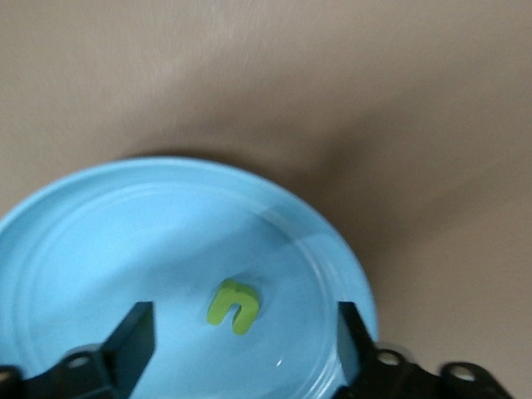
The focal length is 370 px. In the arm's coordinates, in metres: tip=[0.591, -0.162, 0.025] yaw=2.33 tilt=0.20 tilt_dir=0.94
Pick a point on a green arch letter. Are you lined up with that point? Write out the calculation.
Green arch letter: at (231, 294)
Spot straight below the gripper: (246, 289)
Offset right in the picture: about -0.007 m
Offset up in the picture: about -0.002 m
Picture right, in the arm's axes = (cos(yaw), sin(yaw)) = (cos(2.33), sin(2.33)) = (-0.688, 0.725)
Picture up, in the arm's axes = (-sin(yaw), cos(yaw)) = (-0.725, -0.688)
Move = offset right * picture right + offset up * picture up = -0.007 * (-0.688, 0.725) + (-0.002) * (-0.725, -0.688) = (0.006, -0.004) m
New position = tip + move = (0.591, -0.162) + (0.006, -0.004) = (0.597, -0.166) m
Distance to move = sqrt(0.006^2 + (-0.004)^2) = 0.007 m
Lined up (within 0.02 m)? 0.007 < 0.02, so yes
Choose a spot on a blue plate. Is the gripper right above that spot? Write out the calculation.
Blue plate: at (121, 233)
Spot straight below the gripper: (246, 289)
Offset right in the picture: about -0.060 m
Offset up in the picture: about 0.030 m
Picture right, in the arm's axes = (cos(yaw), sin(yaw)) = (cos(2.33), sin(2.33)) = (-0.688, 0.725)
Picture up, in the arm's axes = (-sin(yaw), cos(yaw)) = (-0.725, -0.688)
Move = offset right * picture right + offset up * picture up = -0.060 * (-0.688, 0.725) + 0.030 * (-0.725, -0.688) = (0.020, -0.064) m
New position = tip + move = (0.591, -0.162) + (0.020, -0.064) = (0.611, -0.226) m
Distance to move = sqrt(0.020^2 + (-0.064)^2) = 0.067 m
Lined up (within 0.02 m)? 0.067 >= 0.02, so no
